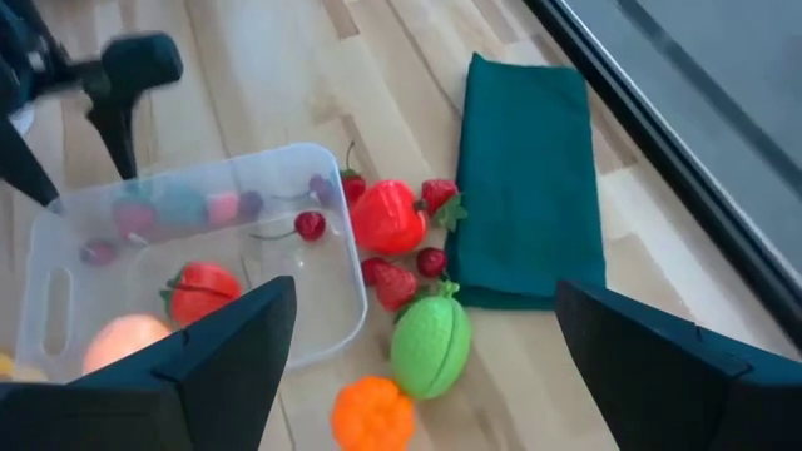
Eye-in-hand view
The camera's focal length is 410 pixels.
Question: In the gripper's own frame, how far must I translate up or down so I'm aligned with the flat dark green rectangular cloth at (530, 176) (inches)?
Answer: The gripper should go 1.1 in down.

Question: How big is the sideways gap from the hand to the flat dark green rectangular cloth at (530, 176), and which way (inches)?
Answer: Roughly 4.0 in to the right.

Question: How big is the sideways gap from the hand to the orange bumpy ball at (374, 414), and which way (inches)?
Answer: Roughly 1.1 in to the left.

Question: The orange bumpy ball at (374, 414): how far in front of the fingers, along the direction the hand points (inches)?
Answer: Something like 3.8 in.

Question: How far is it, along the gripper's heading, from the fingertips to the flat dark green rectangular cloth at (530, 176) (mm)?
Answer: 245 mm forward.

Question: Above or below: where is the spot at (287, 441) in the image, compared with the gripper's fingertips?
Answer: In the image, the spot at (287, 441) is below the gripper's fingertips.

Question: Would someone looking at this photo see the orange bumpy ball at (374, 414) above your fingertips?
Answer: No.

